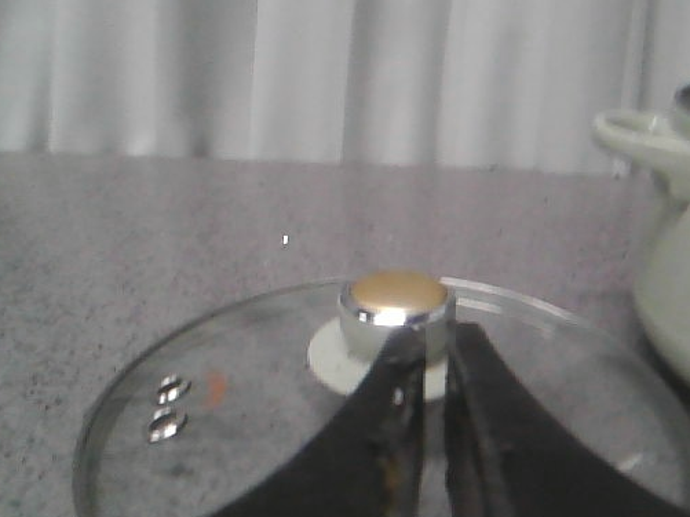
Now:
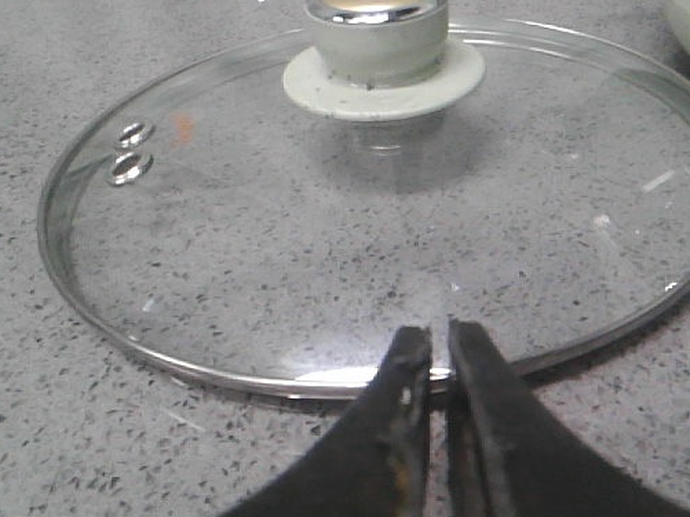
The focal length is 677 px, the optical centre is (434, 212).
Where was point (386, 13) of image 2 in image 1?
[403, 316]
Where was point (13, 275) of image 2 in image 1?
[41, 514]
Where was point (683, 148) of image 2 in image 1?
[651, 440]
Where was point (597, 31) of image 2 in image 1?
[579, 307]
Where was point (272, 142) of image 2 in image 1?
[286, 393]
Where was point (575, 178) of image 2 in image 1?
hidden
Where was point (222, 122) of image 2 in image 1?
[242, 366]
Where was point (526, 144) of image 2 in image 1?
hidden
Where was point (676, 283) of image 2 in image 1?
out of view
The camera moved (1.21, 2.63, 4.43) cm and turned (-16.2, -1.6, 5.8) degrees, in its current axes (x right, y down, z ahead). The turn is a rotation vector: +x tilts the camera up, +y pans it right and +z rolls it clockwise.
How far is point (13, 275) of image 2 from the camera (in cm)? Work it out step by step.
Match in image 1: (41, 514)
Lens distortion: small
Corrected for the turn = (41, 514) rotated by (16.2, 1.6, -5.8) degrees = (118, 335)
Disparity in x = 118 - 13 = 105 px
Pixels from centre = 118 - 434 = -316 px
Depth = (focal length * move right - pixels from centre * move ahead) / disparity = (677 * 1.21 - (-316) * 4.43) / 105 = (819.17 - (-1399.88)) / 105 = 2219.05 / 105 = 21.1 cm
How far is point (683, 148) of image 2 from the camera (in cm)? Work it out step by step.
Match in image 1: (651, 440)
Lens distortion: small
Corrected for the turn = (651, 440) rotated by (16.2, 1.6, -5.8) degrees = (673, 219)
Disparity in y = 219 - 148 = 71 px
Pixels from centre = 219 - 212 = 7 px
Depth = (focal length * move down - pixels from centre * move ahead) / disparity = (677 * 2.63 - 7 * 4.43) / 71 = (1780.51 - 31.01) / 71 = 1749.5 / 71 = 24.6 cm
